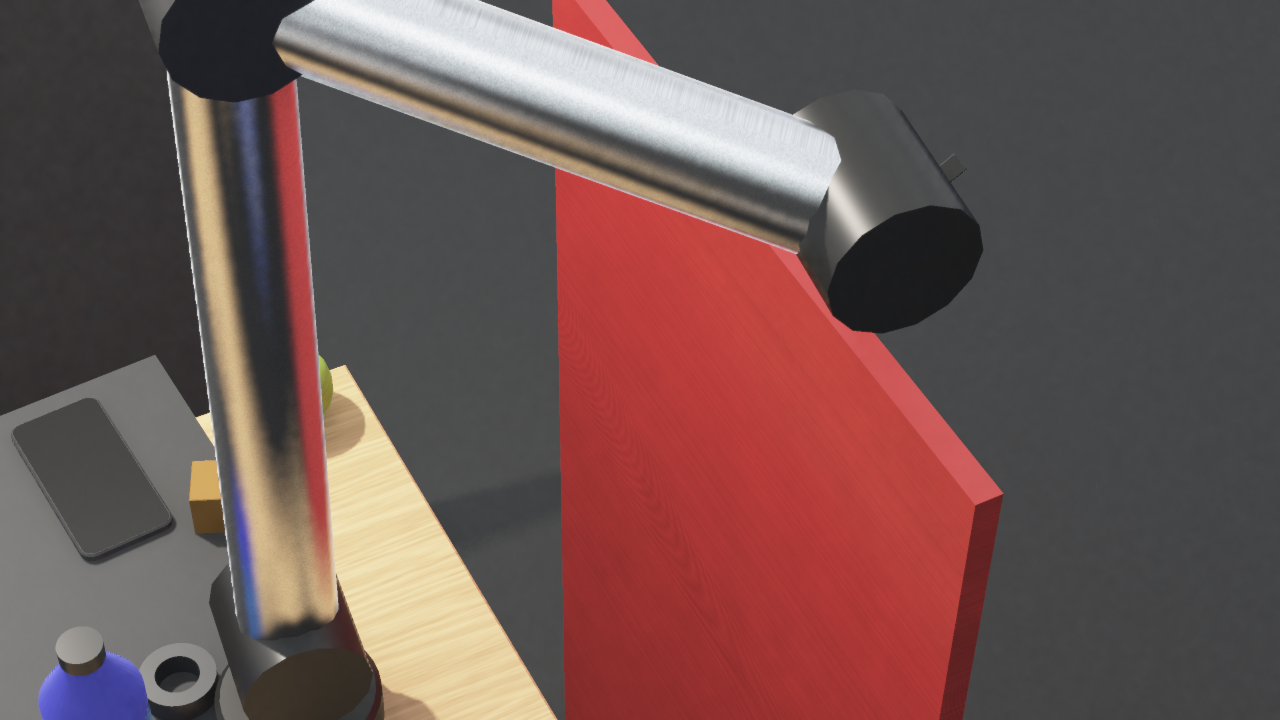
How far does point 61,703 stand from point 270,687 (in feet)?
0.443

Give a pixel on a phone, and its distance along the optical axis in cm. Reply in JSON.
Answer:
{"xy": [91, 479], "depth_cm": 190.4}

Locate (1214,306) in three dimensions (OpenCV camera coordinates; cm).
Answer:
(68.2, -6.3, 295.3)

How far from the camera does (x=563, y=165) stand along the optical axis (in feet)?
4.264

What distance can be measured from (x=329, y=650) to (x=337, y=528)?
25.5 cm

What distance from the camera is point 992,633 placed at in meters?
2.615

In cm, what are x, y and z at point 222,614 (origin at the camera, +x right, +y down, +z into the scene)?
(-28.2, 17.2, 168.1)

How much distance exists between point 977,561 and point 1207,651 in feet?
3.769

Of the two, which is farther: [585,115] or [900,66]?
[900,66]

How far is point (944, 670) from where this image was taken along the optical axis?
5.295 feet

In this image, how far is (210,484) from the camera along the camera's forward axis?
1861mm

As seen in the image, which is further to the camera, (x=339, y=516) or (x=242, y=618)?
(x=339, y=516)

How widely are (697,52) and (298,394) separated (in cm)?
185.2

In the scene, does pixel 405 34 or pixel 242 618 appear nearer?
pixel 405 34

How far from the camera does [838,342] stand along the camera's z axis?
5.225ft

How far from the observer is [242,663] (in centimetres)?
165.0

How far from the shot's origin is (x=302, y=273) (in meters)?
1.427

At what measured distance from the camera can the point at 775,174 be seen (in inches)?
50.65
